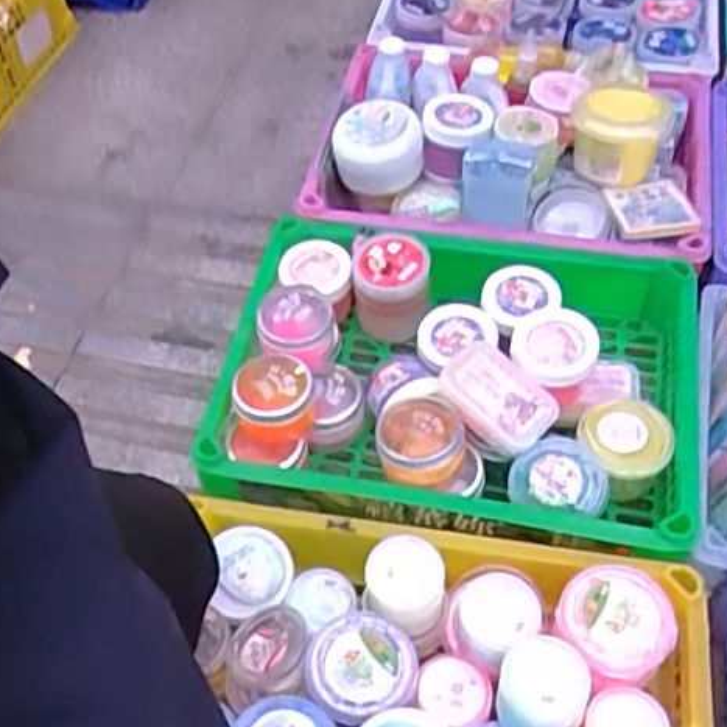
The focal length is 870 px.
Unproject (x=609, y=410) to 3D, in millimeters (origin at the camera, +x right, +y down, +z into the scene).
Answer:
(202, 39, 723)

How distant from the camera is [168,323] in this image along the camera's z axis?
0.888 meters

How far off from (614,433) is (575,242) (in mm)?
209

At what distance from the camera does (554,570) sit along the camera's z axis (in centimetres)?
63.3

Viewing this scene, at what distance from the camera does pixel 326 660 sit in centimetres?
56.7

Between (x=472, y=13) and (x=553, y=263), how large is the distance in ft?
1.298

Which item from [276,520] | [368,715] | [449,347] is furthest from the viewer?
[449,347]

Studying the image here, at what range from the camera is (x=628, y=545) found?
637mm

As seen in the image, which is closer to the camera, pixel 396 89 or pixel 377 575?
pixel 377 575

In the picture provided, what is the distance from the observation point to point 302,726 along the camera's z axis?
54.1cm

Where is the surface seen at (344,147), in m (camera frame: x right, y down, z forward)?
(-0.019, -0.212, 0.864)

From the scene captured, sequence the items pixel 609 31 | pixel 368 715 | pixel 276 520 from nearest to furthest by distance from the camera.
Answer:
pixel 368 715, pixel 276 520, pixel 609 31

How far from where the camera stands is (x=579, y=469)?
2.248ft

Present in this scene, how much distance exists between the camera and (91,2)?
1.257 m

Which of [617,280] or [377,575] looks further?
[617,280]

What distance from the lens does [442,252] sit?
2.710 feet

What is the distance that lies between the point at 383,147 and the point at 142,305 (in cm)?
29.4

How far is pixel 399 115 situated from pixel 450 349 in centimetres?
25.5

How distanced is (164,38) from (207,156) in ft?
0.803

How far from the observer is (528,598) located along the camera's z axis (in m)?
0.562

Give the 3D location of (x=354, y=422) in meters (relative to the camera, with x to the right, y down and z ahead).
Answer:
(-0.008, 0.052, 0.763)

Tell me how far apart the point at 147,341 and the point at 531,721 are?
0.535m

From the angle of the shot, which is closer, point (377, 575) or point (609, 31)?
point (377, 575)
